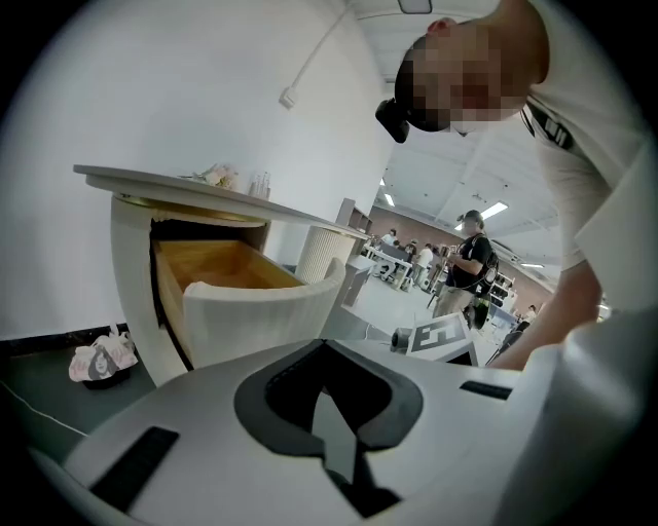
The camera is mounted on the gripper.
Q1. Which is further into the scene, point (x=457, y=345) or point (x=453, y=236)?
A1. Point (x=453, y=236) is deeper.

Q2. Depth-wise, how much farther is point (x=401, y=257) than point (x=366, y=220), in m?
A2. Around 2.07m, I think.

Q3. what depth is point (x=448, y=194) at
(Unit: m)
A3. 3.37m.

